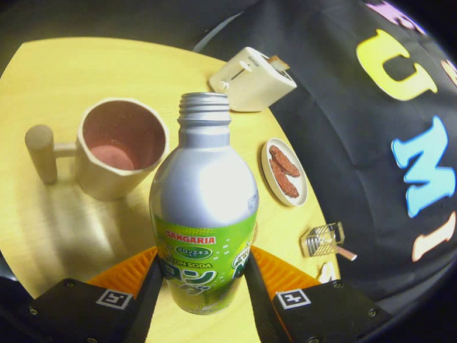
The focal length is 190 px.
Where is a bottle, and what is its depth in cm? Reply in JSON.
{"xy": [203, 200], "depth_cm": 8.5}
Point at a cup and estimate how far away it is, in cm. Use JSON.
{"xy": [118, 149], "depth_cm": 22.6}
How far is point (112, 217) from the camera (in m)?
0.213
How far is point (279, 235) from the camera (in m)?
0.371
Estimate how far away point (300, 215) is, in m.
0.452
